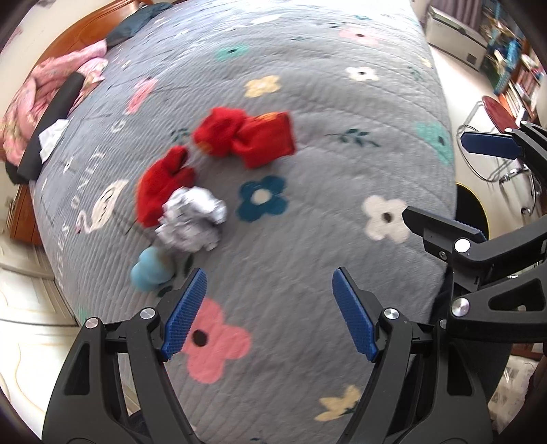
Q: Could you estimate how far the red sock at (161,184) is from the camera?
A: 197mm
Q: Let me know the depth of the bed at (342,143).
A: 218mm
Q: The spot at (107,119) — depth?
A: 372mm
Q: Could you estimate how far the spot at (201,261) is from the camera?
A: 205mm
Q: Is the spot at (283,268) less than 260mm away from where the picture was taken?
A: Yes
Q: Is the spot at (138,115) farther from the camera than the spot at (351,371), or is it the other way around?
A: The spot at (138,115)
